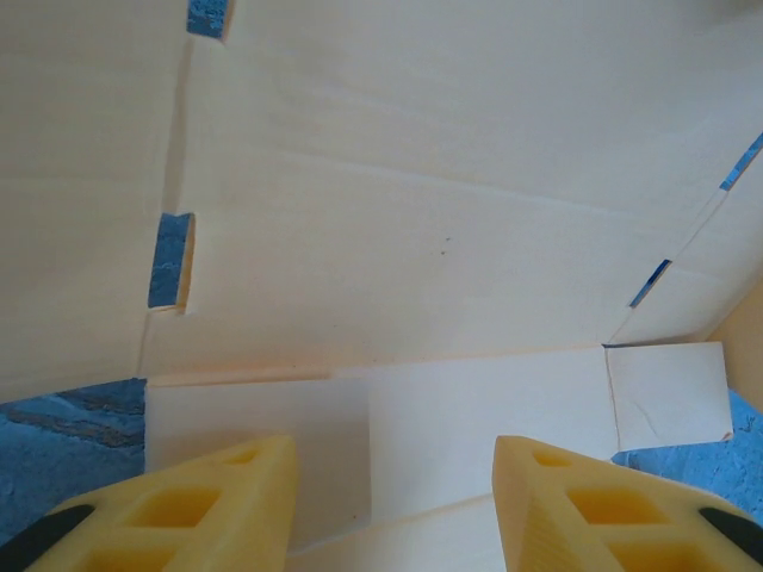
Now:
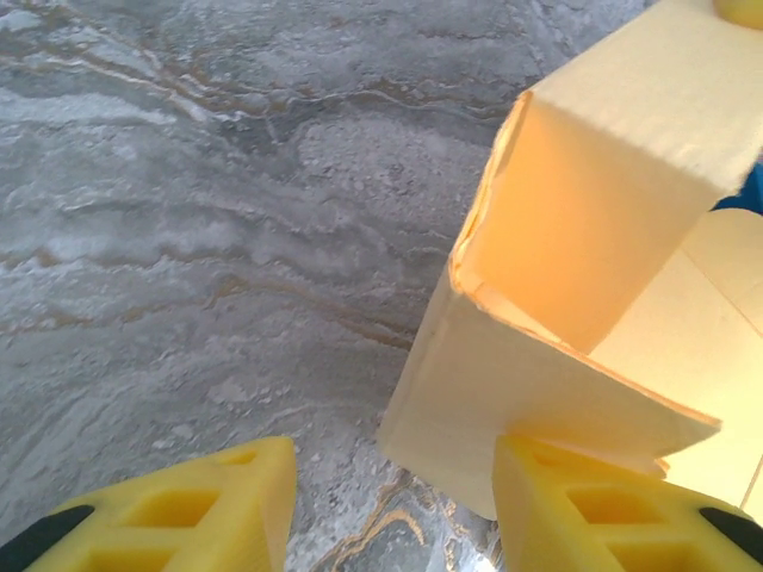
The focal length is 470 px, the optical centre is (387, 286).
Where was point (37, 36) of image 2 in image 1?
out of view
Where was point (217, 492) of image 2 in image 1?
on the gripper
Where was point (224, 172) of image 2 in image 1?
out of view
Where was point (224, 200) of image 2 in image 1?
out of view
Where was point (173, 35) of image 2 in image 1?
out of view
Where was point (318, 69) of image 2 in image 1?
out of view
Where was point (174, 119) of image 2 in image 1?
out of view
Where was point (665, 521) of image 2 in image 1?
on the gripper
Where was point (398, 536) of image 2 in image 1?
out of view
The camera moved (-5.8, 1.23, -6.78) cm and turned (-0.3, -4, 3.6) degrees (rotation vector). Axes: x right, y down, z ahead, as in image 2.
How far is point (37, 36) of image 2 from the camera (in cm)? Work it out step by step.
Same point in image 1: out of view, so can't triangulate
Depth by eye: about 15.6 cm
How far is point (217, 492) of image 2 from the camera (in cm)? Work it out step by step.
Same point in image 1: it moves with the camera, so can't triangulate
Depth by eye: about 6.9 cm
